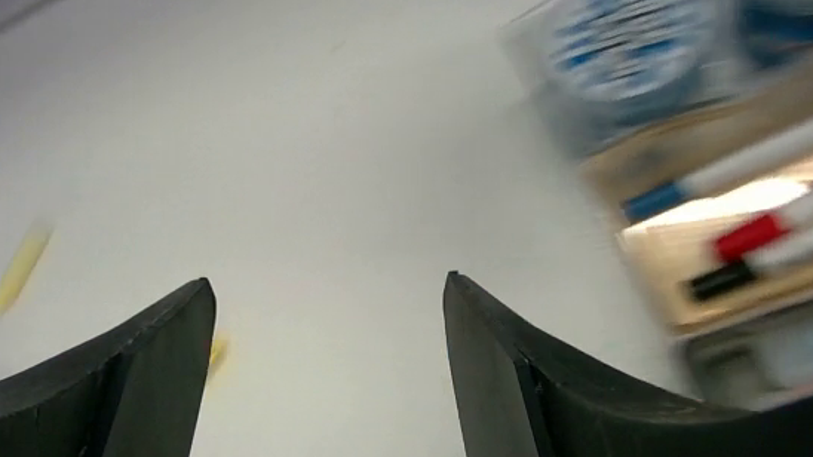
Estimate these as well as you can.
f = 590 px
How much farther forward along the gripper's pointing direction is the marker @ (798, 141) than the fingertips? 10.7 centimeters
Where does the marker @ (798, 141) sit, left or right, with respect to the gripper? right
